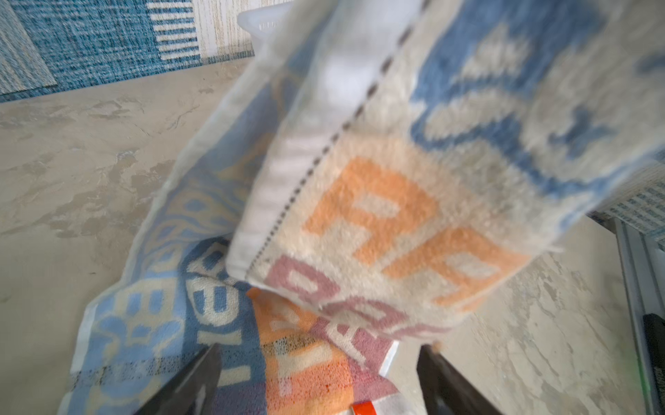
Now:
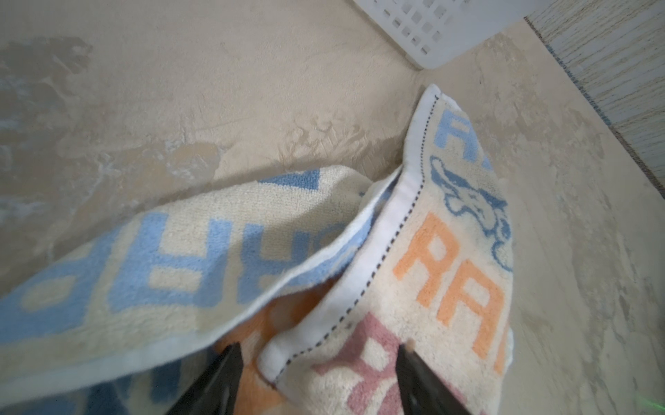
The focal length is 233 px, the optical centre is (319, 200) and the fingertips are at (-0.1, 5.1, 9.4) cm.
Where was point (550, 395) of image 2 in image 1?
[476, 343]
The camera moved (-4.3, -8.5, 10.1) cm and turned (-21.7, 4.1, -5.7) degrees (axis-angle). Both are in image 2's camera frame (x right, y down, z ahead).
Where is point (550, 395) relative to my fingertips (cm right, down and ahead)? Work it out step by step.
Match in image 1: (476, 343)
Lens distortion: small
Without the rotation = (476, 343) rotated by (21.7, -4.1, 5.7) degrees = (425, 248)
Parallax in y = 248 - 395 = -147 px
Pixels from centre = 248 - 200 = 48 px
Depth = (focal length × move down - pixels from centre × move ahead) / parallax = (233 × (-8.5) - 48 × 10.1) / (-147) = (-1980.5 - 484.8) / (-147) = -2465.3 / (-147) = 16.8 cm
Right of the camera ≈ 16.7 cm
Down from the camera ≈ 13.2 cm
From the fingertips = (right, down, depth) - fingertips = (16.7, 13.2, 16.8) - (-0.1, 5.1, 9.4) = (16.8, 8.1, 7.4) cm
Between the fingers? no
